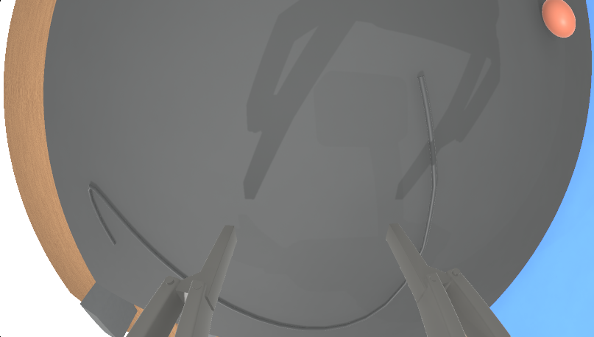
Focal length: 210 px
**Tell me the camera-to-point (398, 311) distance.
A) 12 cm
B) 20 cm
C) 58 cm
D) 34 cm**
B

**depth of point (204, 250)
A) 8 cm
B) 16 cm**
B

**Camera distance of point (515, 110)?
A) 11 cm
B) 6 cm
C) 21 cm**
A

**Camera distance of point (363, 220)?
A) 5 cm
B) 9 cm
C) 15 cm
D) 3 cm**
C

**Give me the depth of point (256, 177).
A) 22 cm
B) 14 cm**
B

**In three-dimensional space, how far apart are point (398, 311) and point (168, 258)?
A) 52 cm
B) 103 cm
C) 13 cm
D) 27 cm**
D

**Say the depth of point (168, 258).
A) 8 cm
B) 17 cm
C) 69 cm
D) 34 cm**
B

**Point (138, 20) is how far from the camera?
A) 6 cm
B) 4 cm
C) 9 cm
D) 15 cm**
C

